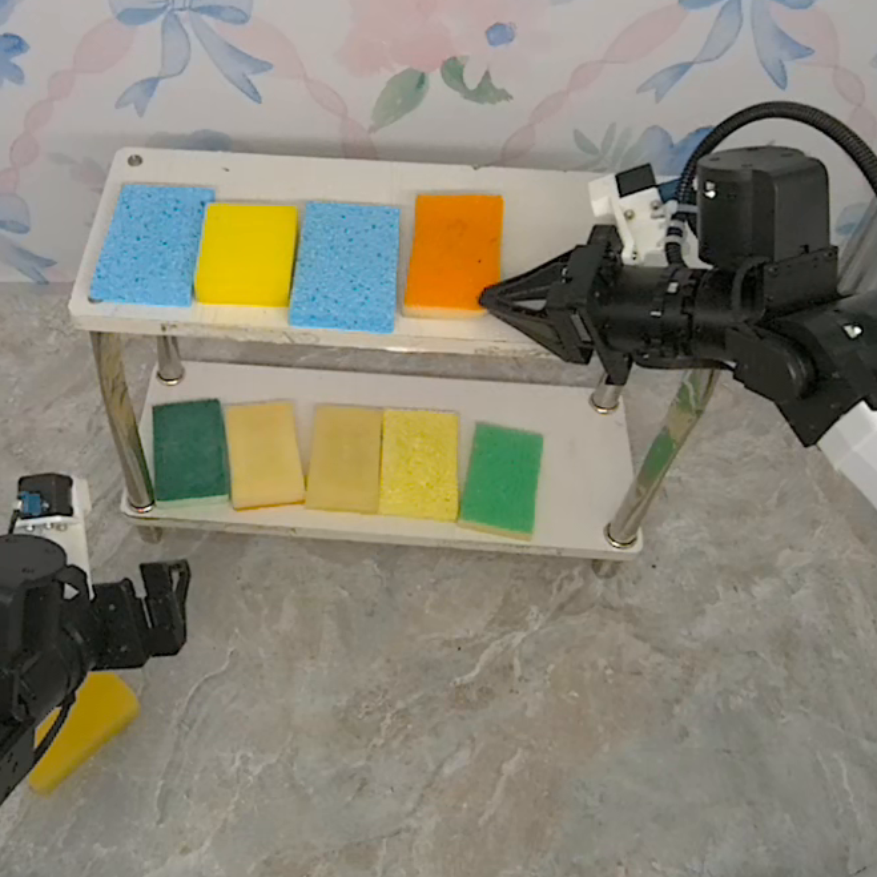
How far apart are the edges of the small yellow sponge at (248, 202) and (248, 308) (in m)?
0.092
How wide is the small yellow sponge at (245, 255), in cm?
7.4
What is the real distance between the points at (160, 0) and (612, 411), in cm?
61.9
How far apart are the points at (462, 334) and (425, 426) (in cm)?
29.2
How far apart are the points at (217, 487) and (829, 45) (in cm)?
76.5
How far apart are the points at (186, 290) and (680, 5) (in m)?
0.609
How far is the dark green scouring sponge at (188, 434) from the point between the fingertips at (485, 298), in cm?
38.8
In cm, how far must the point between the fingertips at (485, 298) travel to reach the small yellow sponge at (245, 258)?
18.0
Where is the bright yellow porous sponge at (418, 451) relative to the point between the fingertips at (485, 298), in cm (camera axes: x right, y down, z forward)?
-1.9, 12.6, 26.5
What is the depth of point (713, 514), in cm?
103.6
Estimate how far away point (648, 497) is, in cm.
87.3
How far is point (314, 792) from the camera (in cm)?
85.4
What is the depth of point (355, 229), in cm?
76.7
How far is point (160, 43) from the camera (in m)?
1.019
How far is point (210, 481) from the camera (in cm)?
95.0
